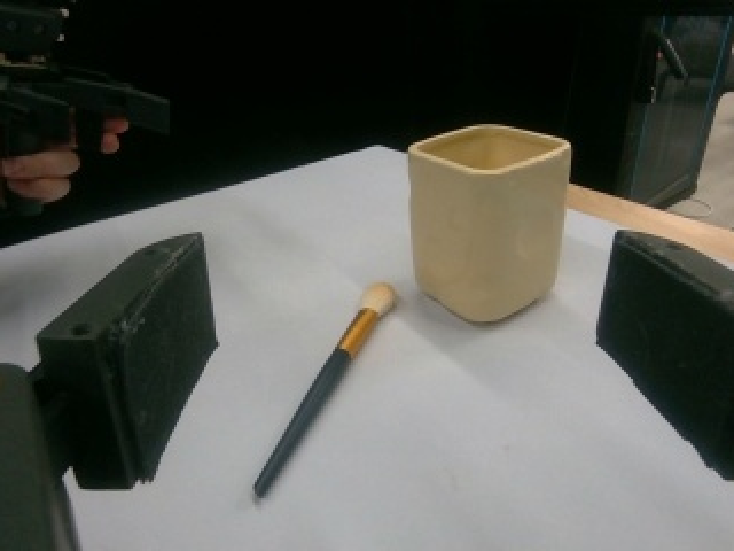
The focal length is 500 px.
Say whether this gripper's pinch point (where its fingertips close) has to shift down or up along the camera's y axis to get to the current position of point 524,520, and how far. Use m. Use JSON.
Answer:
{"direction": "down", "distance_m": 0.099}

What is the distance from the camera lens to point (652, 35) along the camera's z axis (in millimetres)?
1385

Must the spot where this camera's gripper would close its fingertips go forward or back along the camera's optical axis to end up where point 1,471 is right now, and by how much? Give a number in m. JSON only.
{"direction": "back", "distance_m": 0.060}

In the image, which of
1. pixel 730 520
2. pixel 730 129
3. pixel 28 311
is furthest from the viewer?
pixel 730 129

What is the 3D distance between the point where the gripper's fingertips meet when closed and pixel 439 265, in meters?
0.227

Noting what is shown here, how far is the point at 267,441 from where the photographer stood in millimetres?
267

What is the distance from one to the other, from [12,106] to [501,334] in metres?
0.328

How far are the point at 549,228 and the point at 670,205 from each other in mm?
1977

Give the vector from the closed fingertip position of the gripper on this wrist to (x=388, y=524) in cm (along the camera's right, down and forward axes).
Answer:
(0.0, 10.3, 10.6)

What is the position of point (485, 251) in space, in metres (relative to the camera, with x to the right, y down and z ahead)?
(0.071, -0.015, 0.300)

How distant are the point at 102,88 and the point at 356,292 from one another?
241mm

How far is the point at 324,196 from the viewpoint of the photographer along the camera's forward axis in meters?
0.573

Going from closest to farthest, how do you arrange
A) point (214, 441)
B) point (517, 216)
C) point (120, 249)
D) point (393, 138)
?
point (214, 441)
point (517, 216)
point (120, 249)
point (393, 138)

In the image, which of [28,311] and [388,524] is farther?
[28,311]

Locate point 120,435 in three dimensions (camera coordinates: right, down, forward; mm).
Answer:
(-36, 23, 73)

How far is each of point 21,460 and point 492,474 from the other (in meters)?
0.219

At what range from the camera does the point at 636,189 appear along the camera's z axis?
169.8cm

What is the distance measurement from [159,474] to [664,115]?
1.887 m

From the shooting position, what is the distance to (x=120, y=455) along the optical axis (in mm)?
73

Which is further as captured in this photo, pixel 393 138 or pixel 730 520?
pixel 393 138

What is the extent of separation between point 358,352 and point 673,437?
179mm

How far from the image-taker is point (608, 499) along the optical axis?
0.716 feet

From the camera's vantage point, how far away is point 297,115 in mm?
834

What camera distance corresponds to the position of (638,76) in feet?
4.651

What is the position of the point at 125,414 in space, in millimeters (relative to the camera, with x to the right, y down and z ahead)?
(-36, 20, 74)

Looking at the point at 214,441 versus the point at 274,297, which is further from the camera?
the point at 274,297

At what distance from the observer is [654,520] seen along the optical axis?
0.208m
